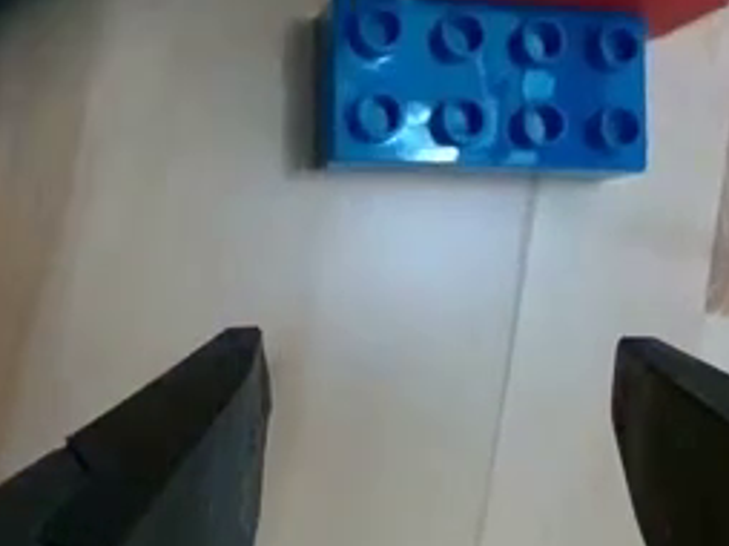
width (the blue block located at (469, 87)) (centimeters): 3.2
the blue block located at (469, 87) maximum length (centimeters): 6.5
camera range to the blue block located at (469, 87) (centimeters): 17.9
